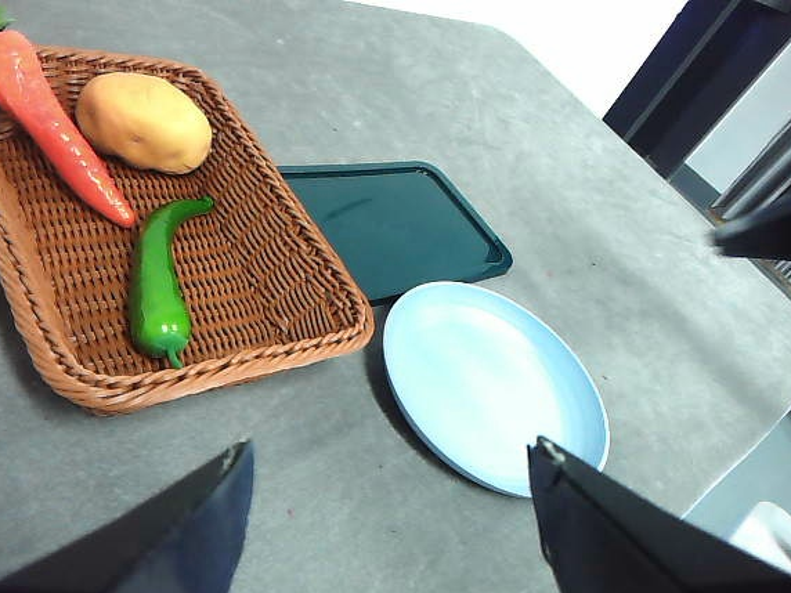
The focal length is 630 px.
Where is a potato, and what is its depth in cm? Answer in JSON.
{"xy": [144, 122], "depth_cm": 43.1}
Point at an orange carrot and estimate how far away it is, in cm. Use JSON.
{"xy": [51, 118], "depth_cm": 39.4}
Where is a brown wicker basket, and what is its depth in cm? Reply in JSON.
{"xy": [24, 297], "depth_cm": 30.1}
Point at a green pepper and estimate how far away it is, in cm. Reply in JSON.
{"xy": [158, 284], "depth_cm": 37.1}
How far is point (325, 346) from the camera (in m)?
0.372
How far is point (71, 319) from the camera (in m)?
0.366
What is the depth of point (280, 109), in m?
0.637
